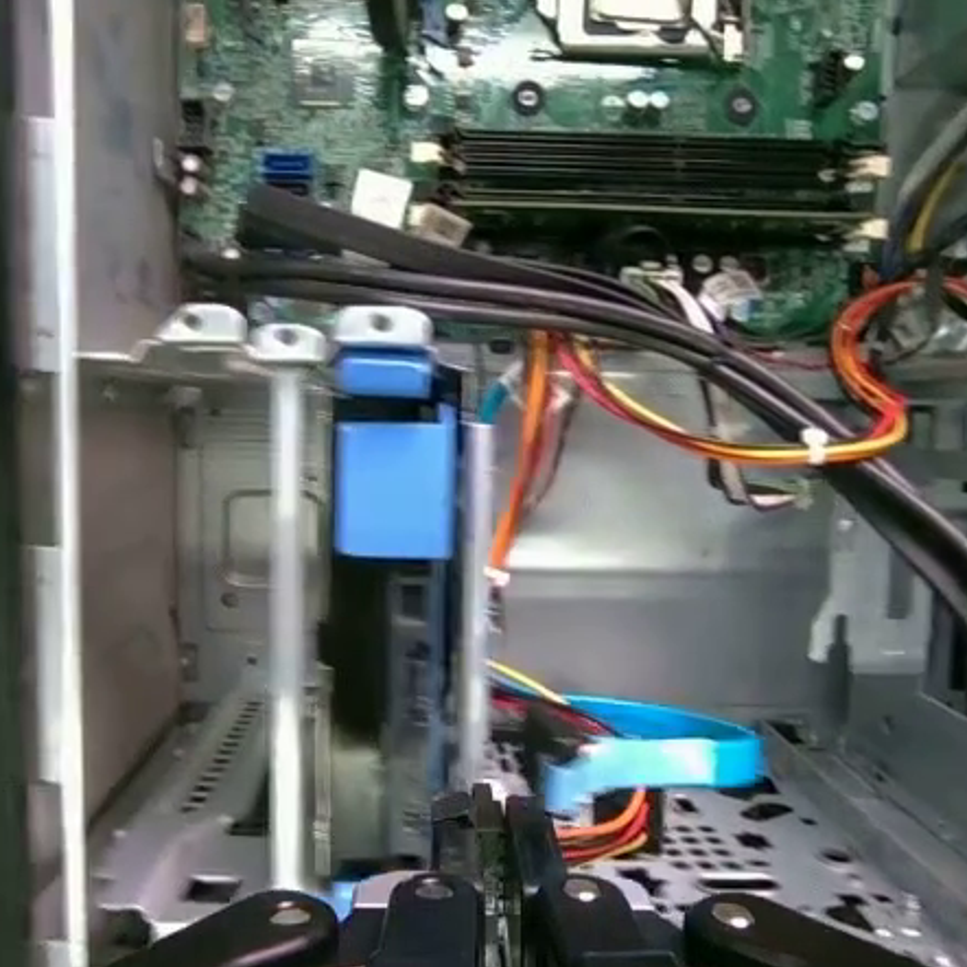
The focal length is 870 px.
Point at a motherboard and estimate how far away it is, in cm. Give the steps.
Pixel: (602, 110)
Opposite edges: (180, 138), (878, 146)
Span in the image = sqrt((878 - 180)**2 + (146 - 138)**2) = 698 px
True span ~ 23.8 cm
Depth = focal length * true span / span in the image = 870 * 23.8 / 698 = 29.7 cm
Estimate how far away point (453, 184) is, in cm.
28.8
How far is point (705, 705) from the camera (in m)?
0.34
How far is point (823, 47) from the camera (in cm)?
30.1
